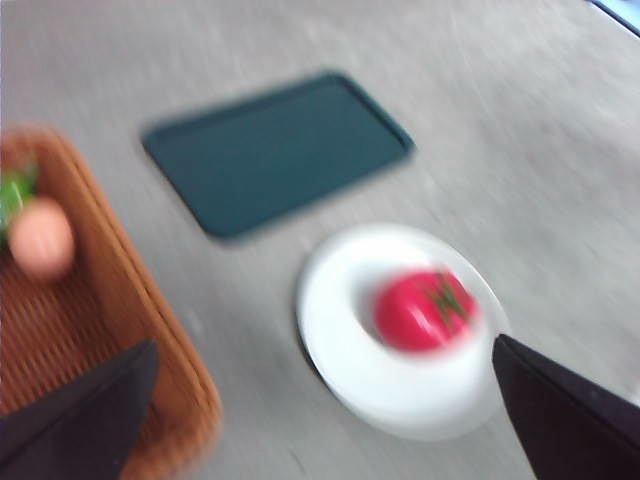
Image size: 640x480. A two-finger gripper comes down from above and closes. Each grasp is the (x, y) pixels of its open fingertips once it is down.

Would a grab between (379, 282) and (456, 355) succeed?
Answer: Yes

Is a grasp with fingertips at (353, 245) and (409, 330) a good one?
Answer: No

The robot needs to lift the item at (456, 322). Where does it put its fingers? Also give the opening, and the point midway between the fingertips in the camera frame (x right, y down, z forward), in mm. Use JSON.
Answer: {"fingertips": [[379, 279], [462, 353]], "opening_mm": 90, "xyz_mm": [78, 63, 383]}

